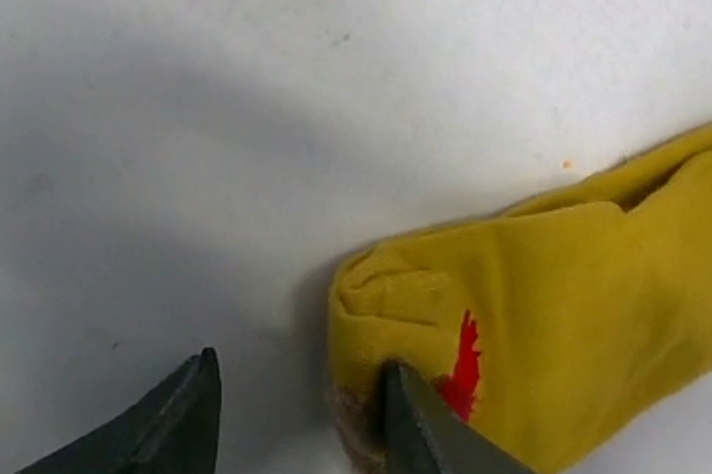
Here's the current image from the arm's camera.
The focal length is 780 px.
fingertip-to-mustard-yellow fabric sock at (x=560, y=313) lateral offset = 6.1 centimetres to the right.
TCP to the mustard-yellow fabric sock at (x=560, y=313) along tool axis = 3.2 centimetres.
